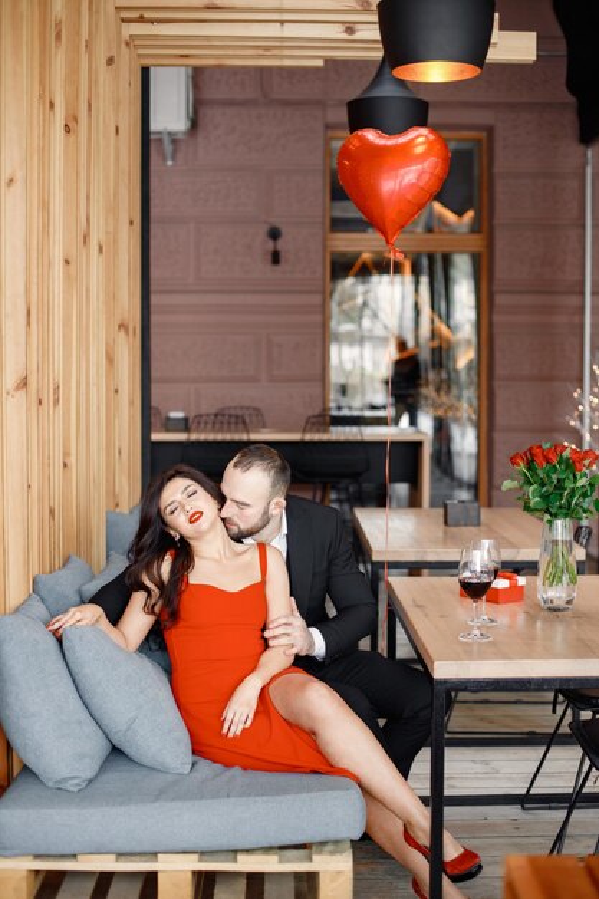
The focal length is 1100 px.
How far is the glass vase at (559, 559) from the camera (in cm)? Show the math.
Edges: (557, 519), (557, 611)
Real size ≈ 24.7 cm
Size in pixels = 611 − 519 = 92 px
Depth = focal length × real size ÷ size in pixels = 1100 × 24.7 ÷ 92 = 295.3 cm
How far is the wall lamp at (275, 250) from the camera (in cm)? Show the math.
Edges: (274, 225), (274, 266)
Real size ≈ 34.1 cm
Size in pixels = 266 − 225 = 41 px
Depth = focal length × real size ÷ size in pixels = 1100 × 34.1 ÷ 41 = 914.9 cm
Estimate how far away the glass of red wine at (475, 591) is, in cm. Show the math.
Edges: (476, 545), (476, 641)
Real size ≈ 23.6 cm
Size in pixels = 641 − 545 = 96 px
Depth = focal length × real size ÷ size in pixels = 1100 × 23.6 ÷ 96 = 270.4 cm
